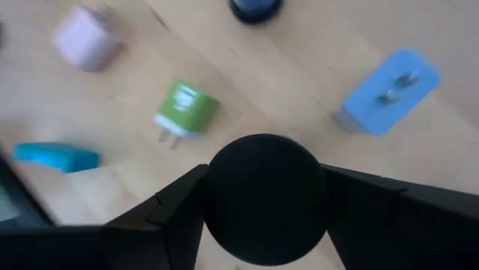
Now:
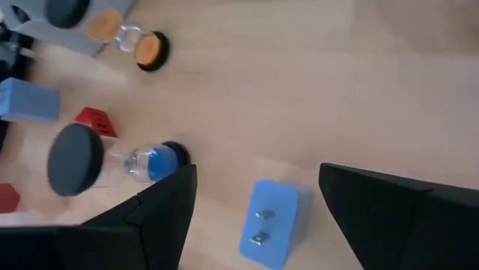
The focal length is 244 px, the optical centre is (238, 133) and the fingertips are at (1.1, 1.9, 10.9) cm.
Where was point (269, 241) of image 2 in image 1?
[393, 104]
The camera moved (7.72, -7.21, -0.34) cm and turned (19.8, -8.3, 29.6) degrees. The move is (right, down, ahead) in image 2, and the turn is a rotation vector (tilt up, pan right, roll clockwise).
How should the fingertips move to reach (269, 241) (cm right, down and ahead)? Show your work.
In image 1: (393, 104)
Lens distortion: small
With the camera's turn undone = (393, 104) rotated by (-19.8, 8.3, -29.6) degrees = (423, 99)
Parallax in x = 423 − 269 = 154 px
Pixels from centre = 423 − 238 = 185 px
Depth = (focal length × move right − pixels from centre × move ahead) / parallax = (244 × 7.72 − 185 × (-0.34)) / 154 = (1883.68 − (-62.9)) / 154 = 1946.58 / 154 = 12.6 cm
Right of the camera = (x − centre x) × depth / focal length = (269 − 238) × 12.6 / 244 = 1.6 cm
Down from the camera = (y − centre y) × depth / focal length = (241 − 133) × 12.6 / 244 = 5.6 cm
Offset = (right, down, depth) − fingertips = (1.6, 5.6, 12.6) − (1.1, 1.9, 10.9) = (0.5, 3.7, 1.7) cm
Between the fingers? no
